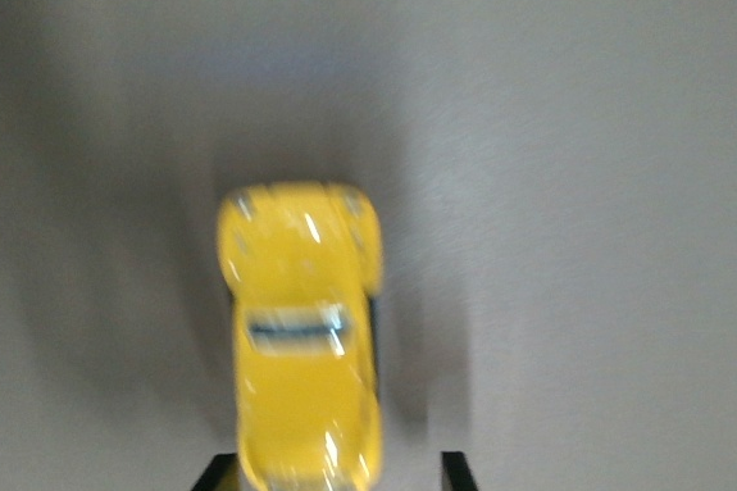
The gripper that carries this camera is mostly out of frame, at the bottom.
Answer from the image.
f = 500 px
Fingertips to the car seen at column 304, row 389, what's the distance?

Approx. 45 mm.

